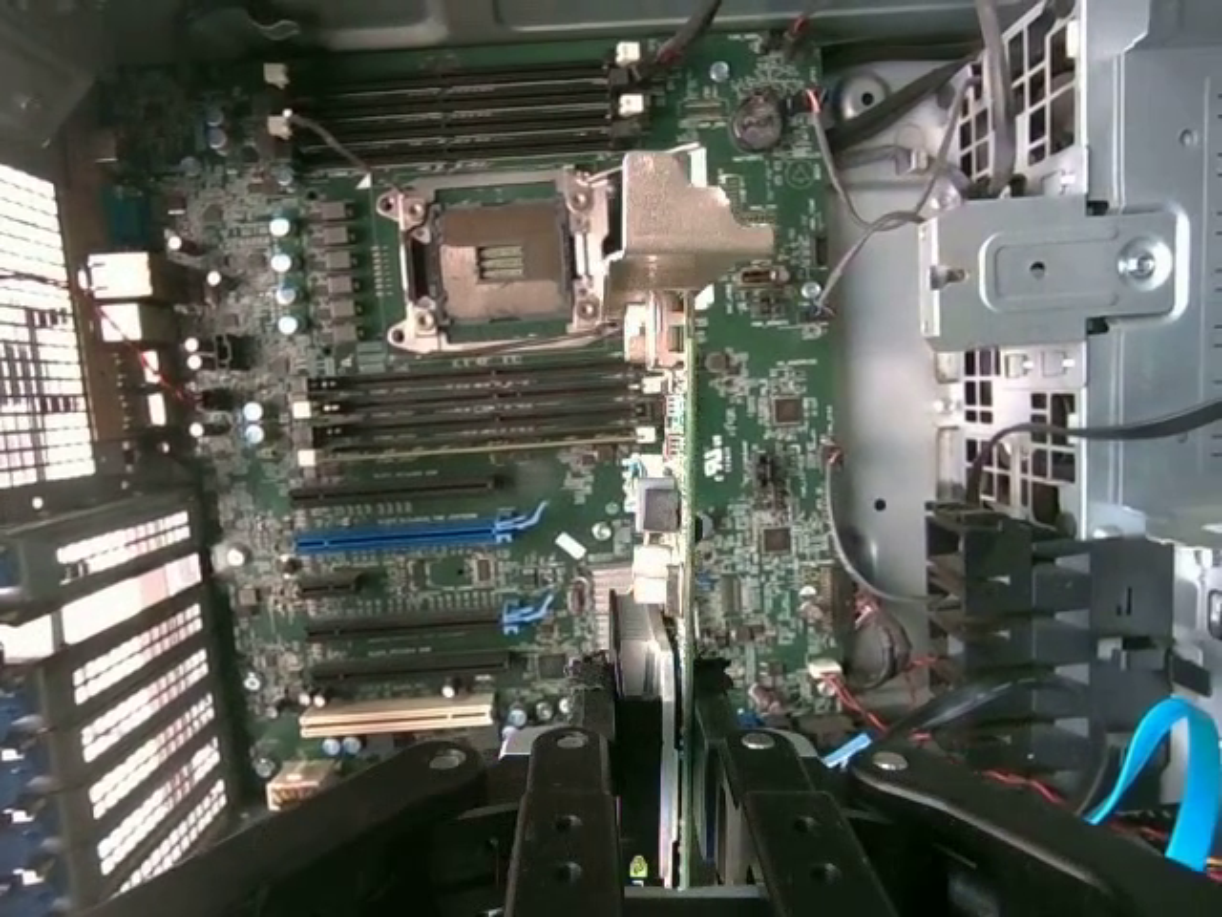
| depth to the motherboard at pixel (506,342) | 33.1 centimeters |
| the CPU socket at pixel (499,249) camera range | 32.6 centimeters |
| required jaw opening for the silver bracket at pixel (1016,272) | 4.9 centimeters |
